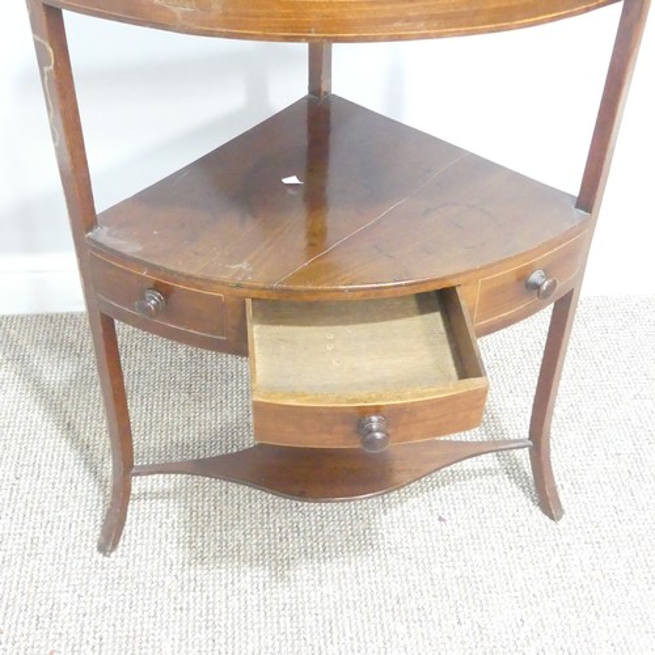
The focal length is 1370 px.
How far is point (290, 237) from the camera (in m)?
1.520
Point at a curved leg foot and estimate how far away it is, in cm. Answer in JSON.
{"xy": [115, 429], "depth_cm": 168.6}
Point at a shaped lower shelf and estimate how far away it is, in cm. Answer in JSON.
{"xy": [329, 467], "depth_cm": 173.5}
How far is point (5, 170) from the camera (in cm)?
201.3
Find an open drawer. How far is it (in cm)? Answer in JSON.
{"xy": [363, 370], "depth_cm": 150.2}
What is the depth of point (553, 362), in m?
1.702
